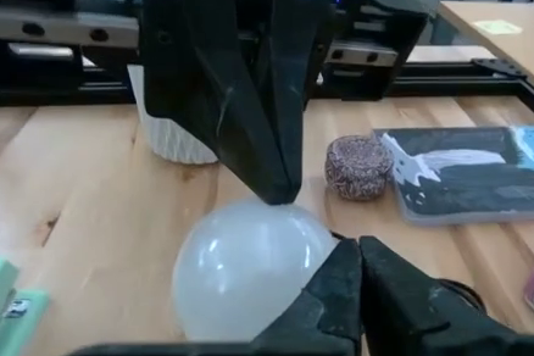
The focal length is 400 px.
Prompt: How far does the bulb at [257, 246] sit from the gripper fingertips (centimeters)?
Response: 3.1 cm

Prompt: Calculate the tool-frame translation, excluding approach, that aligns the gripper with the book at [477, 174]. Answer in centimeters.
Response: 14.1 cm right, then 6.5 cm down

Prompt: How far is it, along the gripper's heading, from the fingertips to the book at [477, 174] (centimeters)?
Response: 27.3 cm

